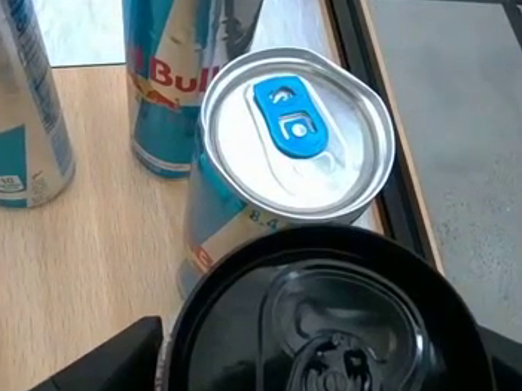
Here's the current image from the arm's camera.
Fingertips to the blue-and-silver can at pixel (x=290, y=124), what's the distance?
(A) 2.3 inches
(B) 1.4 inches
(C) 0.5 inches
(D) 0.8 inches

A

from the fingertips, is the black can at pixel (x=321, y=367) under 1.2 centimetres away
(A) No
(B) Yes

A

